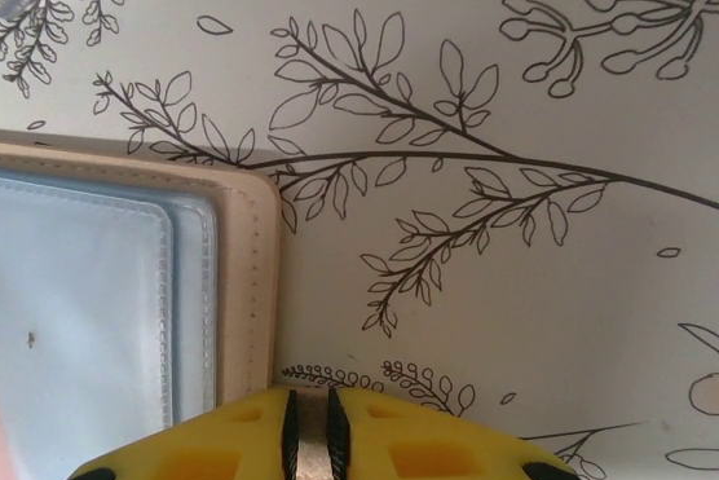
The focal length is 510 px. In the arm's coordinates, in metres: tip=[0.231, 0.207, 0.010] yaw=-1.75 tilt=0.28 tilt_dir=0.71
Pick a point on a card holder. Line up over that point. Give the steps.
Card holder: at (250, 282)
Where the gripper would land: (315, 408)
Offset right in the picture ≈ -0.010 m
Offset up in the picture ≈ 0.027 m
Picture right, in the arm's axes = (cos(yaw), sin(yaw)) = (cos(-1.75), sin(-1.75)) = (-0.178, -0.984)
Picture up, in the arm's axes = (-sin(yaw), cos(yaw)) = (0.984, -0.178)
Move = offset right × picture right + offset up × picture up = -0.010 × (-0.178, -0.984) + 0.027 × (0.984, -0.178) = (0.028, 0.005) m
New position = tip + move = (0.231, 0.207) + (0.028, 0.005) = (0.259, 0.212) m
Length of the move = √(0.028² + 0.005²) = 0.028 m
Lined up to begin with (within 0.02 m)? 0.028 ≥ 0.02, so no
